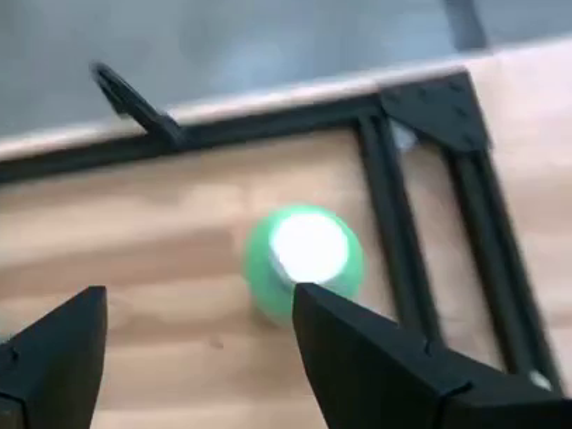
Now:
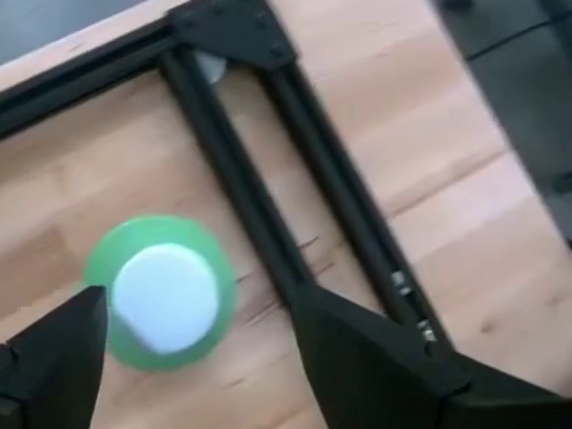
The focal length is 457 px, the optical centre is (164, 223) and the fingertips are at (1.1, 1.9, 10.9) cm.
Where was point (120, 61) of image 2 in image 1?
[323, 114]
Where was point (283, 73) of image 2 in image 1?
[469, 158]
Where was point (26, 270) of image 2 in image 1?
[198, 251]
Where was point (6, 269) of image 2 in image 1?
[185, 245]
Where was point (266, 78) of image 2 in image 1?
[452, 158]
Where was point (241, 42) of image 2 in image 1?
[436, 123]
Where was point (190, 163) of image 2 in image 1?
[357, 215]
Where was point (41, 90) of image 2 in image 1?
[252, 121]
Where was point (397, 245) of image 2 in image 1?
[548, 349]
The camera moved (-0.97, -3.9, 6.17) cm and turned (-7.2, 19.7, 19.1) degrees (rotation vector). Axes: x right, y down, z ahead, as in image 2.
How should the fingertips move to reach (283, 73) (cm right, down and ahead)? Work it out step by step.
Match in image 1: (469, 158)
Lens distortion: small, but the point shifts too little to triangulate reliably
Depth ≈ 28.2 cm
Right of the camera = (x - centre x) * depth / focal length = (283 - 164) * 28.2 / 457 = 7.3 cm
Down from the camera = (y - centre y) * depth / focal length = (73 - 223) * 28.2 / 457 = -9.3 cm
From the fingertips = (right, down, depth) - fingertips = (7.3, -9.3, 28.2) - (1.1, 1.9, 10.9) = (6.2, -11.2, 17.3) cm
Between the fingers? no
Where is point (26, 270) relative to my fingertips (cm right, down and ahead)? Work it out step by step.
Match in image 1: (198, 251)
Lens distortion: small
With the camera's turn undone = (198, 251) rotated by (7.2, -19.7, -19.1) degrees = (38, 208)
Parallax in y = 208 - 270 = -62 px
Pixels from centre = 208 - 223 = -15 px
Depth = (focal length * move down - pixels from centre * move ahead) / parallax = (457 * (-3.9) - (-15) * 6.17) / (-62) = (-1782.3 - (-92.55)) / (-62) = -1689.75 / (-62) = 27.3 cm
Right of the camera = (x - centre x) * depth / focal length = (26 - 164) * 27.3 / 457 = -8.2 cm
Down from the camera = (y - centre y) * depth / focal length = (270 - 223) * 27.3 / 457 = 2.8 cm
From the fingertips = (right, down, depth) - fingertips = (-8.2, 2.8, 27.3) - (1.1, 1.9, 10.9) = (-9.3, 0.9, 16.4) cm
Between the fingers? no
